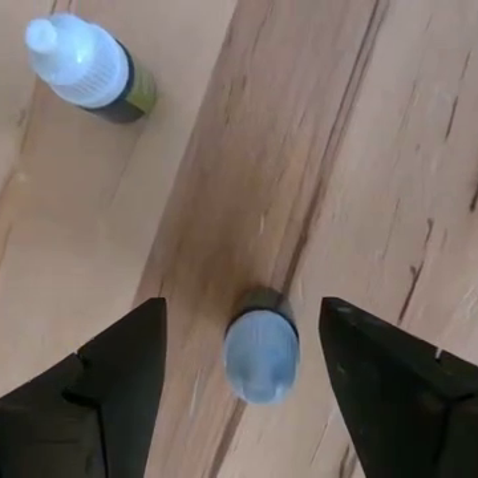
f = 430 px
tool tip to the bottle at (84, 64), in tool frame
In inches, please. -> 1.4 left, 2.3 up, 0.1 forward
